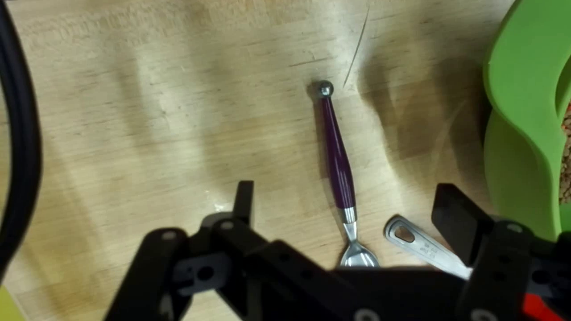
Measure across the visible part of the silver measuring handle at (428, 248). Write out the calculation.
Actual size ≈ 1.7 cm
Edge pixels: (421, 260), (434, 239)
Apparent size = √((434 - 421)² + (260 - 239)²) = 25 px
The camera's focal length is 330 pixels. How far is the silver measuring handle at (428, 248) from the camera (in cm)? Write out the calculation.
Distance from the camera = focal length × actual size / apparent size = 330 × 1.7 / 25 = 22.4 cm
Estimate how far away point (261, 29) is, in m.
0.199
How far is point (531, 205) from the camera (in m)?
0.169
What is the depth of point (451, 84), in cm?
22.6
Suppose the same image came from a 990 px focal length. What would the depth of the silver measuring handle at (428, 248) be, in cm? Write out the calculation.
Distance from the camera = focal length × actual size / apparent size = 990 × 1.7 / 25 = 67.3 cm
